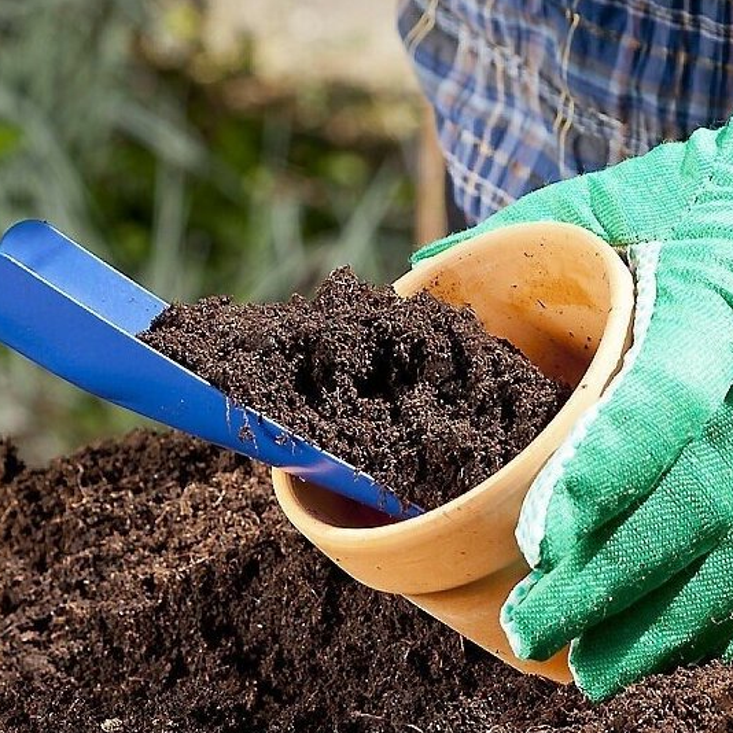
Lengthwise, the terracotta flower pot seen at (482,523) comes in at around 11.7 centimeters.
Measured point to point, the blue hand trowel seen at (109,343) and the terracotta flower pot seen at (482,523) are 11.8 centimeters apart.
